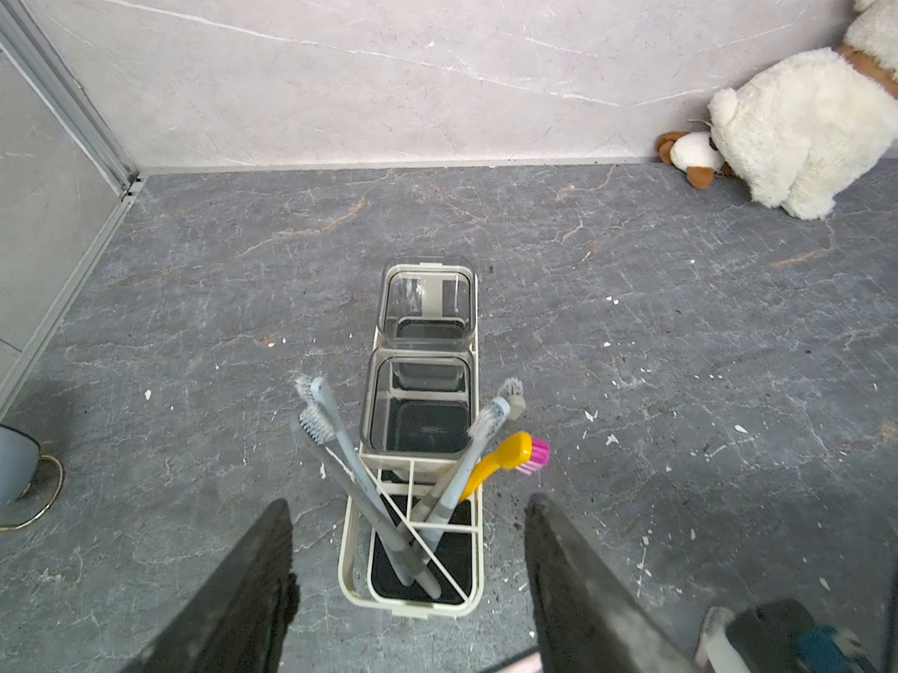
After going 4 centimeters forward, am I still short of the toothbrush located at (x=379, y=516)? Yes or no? yes
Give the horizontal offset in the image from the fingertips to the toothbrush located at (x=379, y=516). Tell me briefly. About 1.7 centimeters left, I think.
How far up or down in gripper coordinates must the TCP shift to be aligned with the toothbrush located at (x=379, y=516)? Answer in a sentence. Go 13.1 centimeters down.
